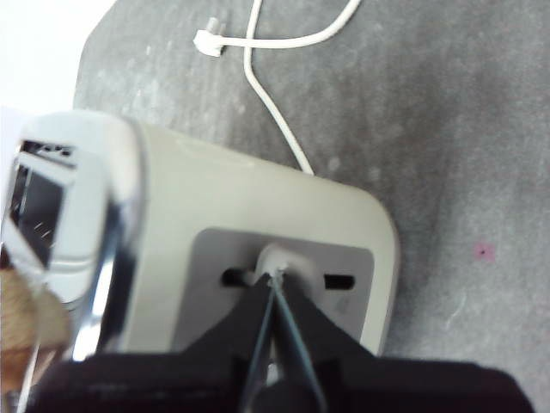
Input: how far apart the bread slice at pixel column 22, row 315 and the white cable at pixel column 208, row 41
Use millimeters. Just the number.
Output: 362
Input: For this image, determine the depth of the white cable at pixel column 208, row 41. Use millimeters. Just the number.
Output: 446
